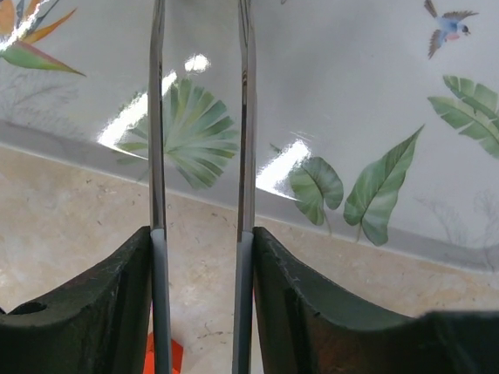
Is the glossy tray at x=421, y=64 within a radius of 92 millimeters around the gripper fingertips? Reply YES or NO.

NO.

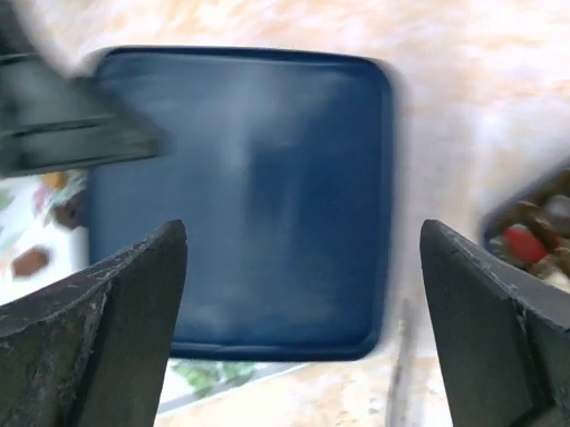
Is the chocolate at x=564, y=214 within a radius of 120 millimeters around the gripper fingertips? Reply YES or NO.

NO.

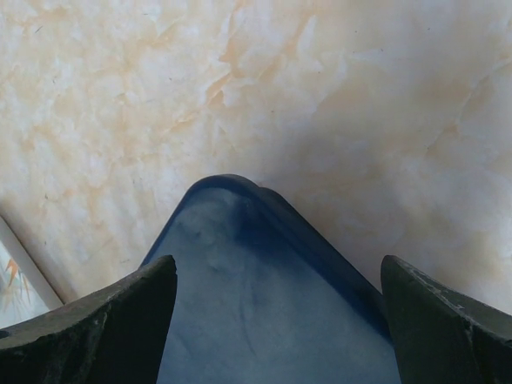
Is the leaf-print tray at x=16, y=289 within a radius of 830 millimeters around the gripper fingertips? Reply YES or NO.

YES.

